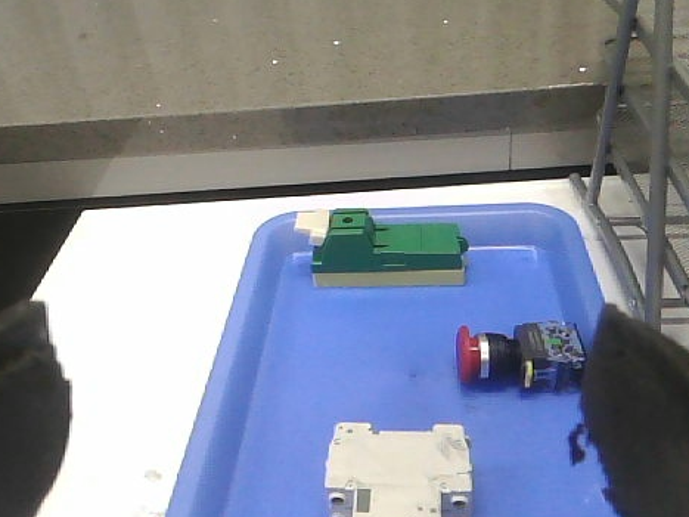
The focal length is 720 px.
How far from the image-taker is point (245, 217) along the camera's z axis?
26.49 inches

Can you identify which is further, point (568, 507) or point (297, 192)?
point (297, 192)

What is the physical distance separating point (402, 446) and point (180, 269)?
289 mm

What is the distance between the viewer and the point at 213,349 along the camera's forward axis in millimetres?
537

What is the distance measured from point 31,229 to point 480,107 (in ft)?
1.526

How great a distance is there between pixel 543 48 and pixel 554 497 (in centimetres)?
44.0

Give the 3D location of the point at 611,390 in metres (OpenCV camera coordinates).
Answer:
(0.034, 0.017, 0.095)

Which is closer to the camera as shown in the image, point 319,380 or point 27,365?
point 27,365

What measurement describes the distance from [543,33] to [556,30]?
0.016m

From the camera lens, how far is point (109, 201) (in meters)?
0.717

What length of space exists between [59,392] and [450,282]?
48.3cm

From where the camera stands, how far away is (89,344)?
55.4cm

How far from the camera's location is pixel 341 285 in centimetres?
57.2

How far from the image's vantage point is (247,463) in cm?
44.9

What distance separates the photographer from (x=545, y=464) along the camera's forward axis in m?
0.430

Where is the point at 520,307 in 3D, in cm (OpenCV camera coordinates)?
(12.8, 3.6, 53.7)

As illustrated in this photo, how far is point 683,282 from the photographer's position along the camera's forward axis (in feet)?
1.418

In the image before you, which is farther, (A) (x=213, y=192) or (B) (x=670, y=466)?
(A) (x=213, y=192)

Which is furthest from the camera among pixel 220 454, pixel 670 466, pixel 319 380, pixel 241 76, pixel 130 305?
pixel 241 76

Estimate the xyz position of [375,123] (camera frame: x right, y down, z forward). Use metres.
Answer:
(0.028, -0.122, 0.648)

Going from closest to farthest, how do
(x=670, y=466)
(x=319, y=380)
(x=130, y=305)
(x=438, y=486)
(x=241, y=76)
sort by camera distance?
(x=670, y=466) → (x=438, y=486) → (x=319, y=380) → (x=130, y=305) → (x=241, y=76)

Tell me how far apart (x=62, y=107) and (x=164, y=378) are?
31.5 centimetres

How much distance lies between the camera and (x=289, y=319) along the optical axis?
550mm
